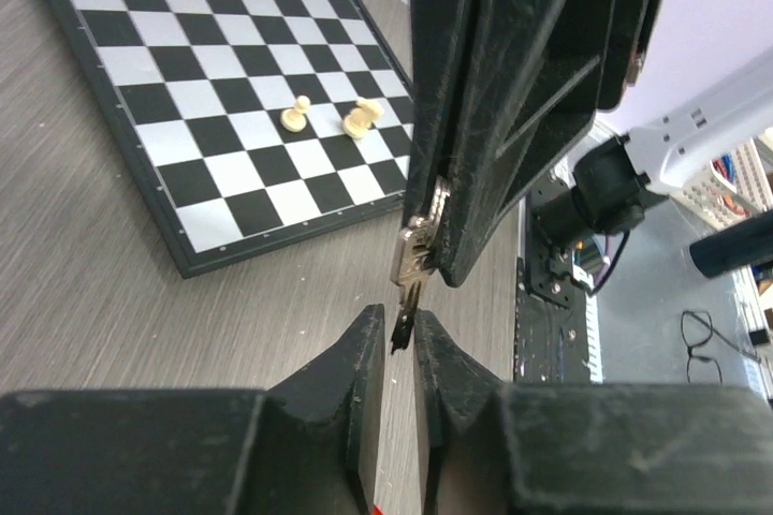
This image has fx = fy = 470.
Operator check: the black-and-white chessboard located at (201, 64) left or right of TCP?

From what I can see, left.

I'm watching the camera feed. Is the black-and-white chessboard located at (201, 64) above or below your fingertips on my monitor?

The black-and-white chessboard located at (201, 64) appears above the fingertips in the camera image.

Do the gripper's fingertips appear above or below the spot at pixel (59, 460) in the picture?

The gripper's fingertips appear above the spot at pixel (59, 460) in the picture.

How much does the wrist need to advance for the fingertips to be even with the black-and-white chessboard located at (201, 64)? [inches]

That'd be 11.5 in.

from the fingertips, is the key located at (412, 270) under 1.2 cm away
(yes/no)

No

